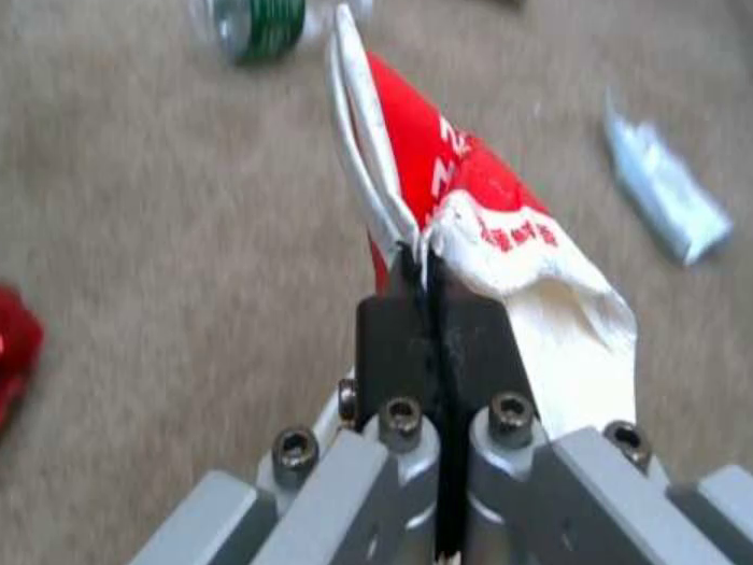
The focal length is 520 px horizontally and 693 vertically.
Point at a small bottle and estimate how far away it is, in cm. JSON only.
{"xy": [259, 5], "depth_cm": 40.2}
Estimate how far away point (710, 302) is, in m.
0.357
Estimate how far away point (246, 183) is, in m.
0.337
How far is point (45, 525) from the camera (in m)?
0.201
